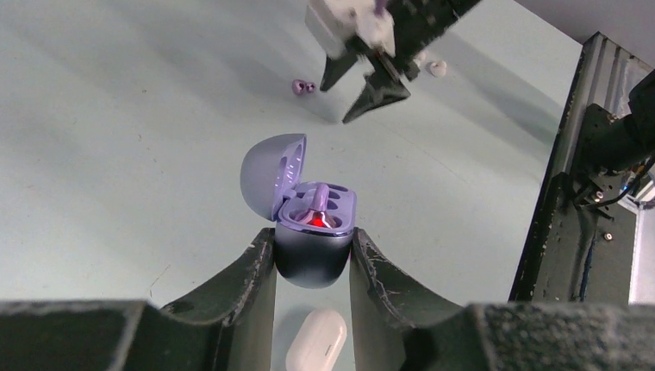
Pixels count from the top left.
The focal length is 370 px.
Q1. Determine whether the surface at 495,354 is positioned at a distance of less than 1 cm from the camera.
A1. No.

Q2. Measure the surface at 54,146 to the surface at 447,266, straight line. No need to be exact.
A2. 41 cm.

Q3. Quick one: depth of the surface at 54,146? No need to be exact.
A3. 34 cm.

Q4. For this image, is the camera closer to the surface at 371,210 or not, when compared with the surface at 495,313?
A4. No.

